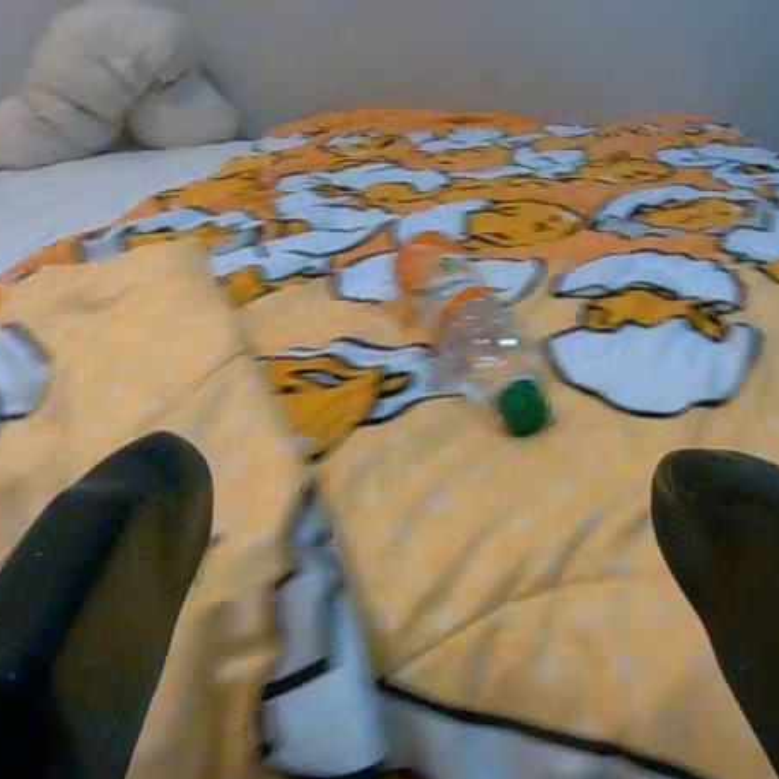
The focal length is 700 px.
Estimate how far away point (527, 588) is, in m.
0.289
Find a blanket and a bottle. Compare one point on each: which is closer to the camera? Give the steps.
Blanket: at (439, 622), depth ≈ 28.1 cm
Bottle: at (484, 363), depth ≈ 42.5 cm
Comparison: 28.1 < 42.5
Closer to the camera: blanket
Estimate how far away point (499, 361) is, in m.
0.424
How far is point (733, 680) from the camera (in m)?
0.087
